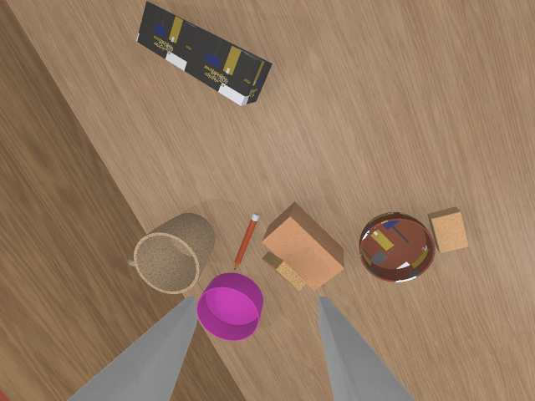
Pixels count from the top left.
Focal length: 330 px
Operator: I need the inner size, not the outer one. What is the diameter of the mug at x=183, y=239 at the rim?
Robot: 9 cm
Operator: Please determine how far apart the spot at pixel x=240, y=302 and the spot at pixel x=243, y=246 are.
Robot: 11 cm
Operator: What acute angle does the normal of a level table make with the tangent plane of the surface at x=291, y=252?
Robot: 90 degrees
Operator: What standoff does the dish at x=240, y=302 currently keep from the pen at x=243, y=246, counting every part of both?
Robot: 1 cm
